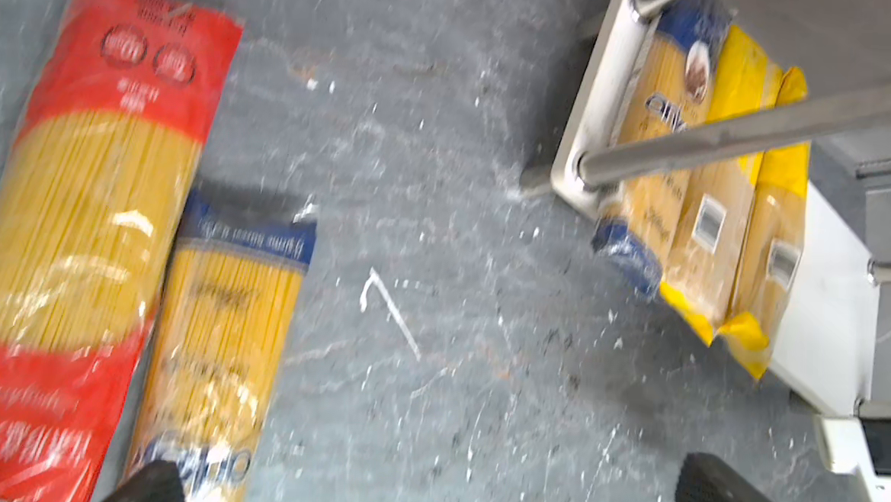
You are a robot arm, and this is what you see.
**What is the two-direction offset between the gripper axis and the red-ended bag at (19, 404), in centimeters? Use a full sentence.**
The in-plane displacement from the gripper axis to the red-ended bag at (19, 404) amounts to 18.2 cm to the left and 9.1 cm down.

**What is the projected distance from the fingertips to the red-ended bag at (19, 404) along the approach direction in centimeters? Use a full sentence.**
For the fingertips to be even with the red-ended bag at (19, 404), the arm must advance 10.6 cm.

